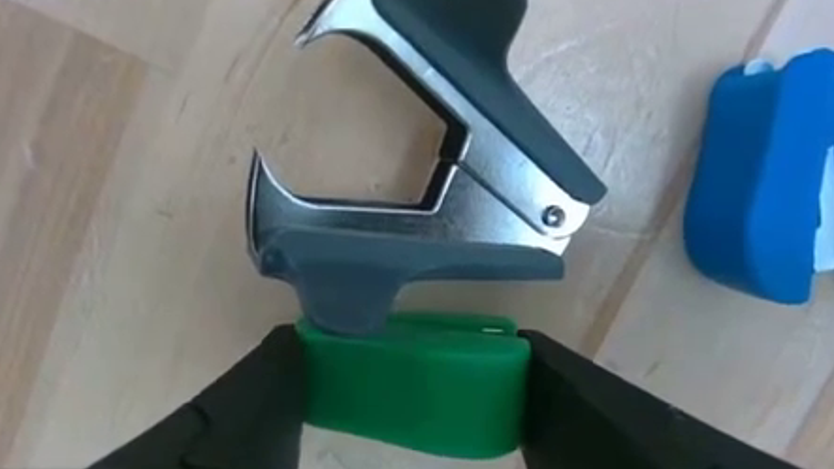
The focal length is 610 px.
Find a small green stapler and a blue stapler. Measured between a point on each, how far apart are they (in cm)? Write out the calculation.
Small green stapler: at (407, 390), depth: about 9.3 cm
Blue stapler: at (785, 181), depth: about 9.4 cm
Offset in the image plane: about 6.7 cm
Depth offset = 9.4 - 9.3 = 0.1 cm
Total distance = sqrt(offset in the image plane^2 + depth offset^2) = sqrt(6.7^2 + 0.1^2) = 6.7 cm
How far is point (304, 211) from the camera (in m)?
0.09
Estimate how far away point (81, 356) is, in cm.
11.3
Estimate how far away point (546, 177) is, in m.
0.10
